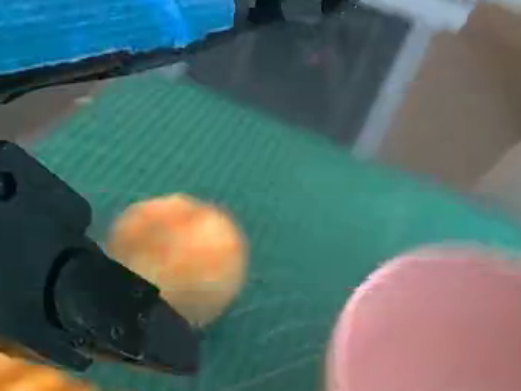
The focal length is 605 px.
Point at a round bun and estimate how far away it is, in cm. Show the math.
Location: (182, 254)
Edges: (132, 203), (238, 293)
Size in pixels = sqrt((238 - 132)^2 + (293 - 203)^2) = 139 px
Actual size: about 7.7 cm
Depth = focal length * actual size / size in pixels = 605 * 7.7 / 139 = 33.5 cm
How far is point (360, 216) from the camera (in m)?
0.463
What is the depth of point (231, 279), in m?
0.325
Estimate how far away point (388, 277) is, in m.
0.269
